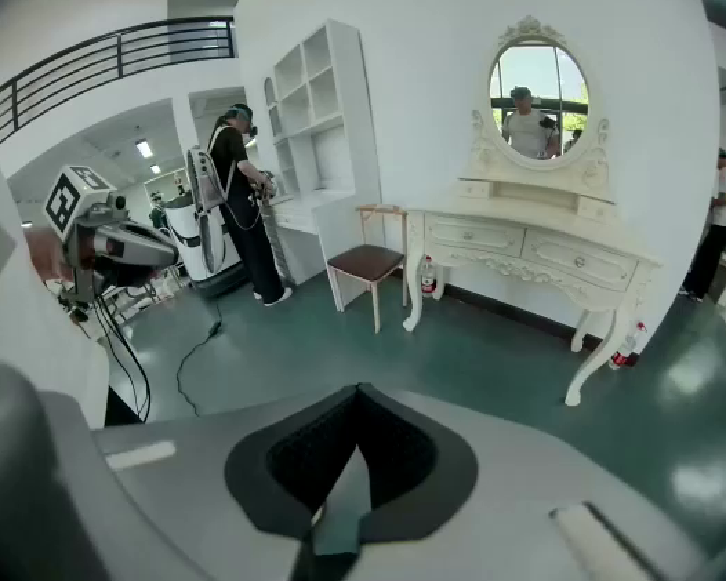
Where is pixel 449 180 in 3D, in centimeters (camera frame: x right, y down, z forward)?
(50.0, -63.9, 107.5)

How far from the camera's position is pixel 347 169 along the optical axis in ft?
5.152

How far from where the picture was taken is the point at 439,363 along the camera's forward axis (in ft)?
3.469

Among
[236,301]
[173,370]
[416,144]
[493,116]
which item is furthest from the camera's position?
[236,301]

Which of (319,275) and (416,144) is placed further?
(319,275)

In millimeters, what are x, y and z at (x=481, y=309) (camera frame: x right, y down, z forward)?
(807, 133, 1316)

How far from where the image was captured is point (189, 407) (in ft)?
3.247

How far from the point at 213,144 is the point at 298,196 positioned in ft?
2.567

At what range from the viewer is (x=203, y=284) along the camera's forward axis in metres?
1.946

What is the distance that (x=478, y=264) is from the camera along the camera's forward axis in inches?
30.71

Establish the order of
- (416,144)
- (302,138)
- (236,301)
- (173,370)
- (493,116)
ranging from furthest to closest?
(236,301) > (302,138) > (173,370) > (416,144) > (493,116)

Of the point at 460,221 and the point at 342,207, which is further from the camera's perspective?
the point at 342,207

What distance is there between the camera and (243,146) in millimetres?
1092

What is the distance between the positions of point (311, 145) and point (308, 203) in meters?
0.865

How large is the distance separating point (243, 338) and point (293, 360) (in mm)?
532

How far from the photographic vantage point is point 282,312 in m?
1.638

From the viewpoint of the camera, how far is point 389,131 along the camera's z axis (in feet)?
3.863

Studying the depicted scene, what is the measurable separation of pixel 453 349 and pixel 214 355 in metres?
1.656

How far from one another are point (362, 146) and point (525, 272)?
122.0 centimetres

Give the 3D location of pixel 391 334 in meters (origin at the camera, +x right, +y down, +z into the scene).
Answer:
(0.178, 0.278, 1.288)

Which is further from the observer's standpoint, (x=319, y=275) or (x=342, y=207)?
(x=319, y=275)

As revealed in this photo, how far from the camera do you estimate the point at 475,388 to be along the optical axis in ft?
2.945

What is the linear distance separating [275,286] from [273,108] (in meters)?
1.639
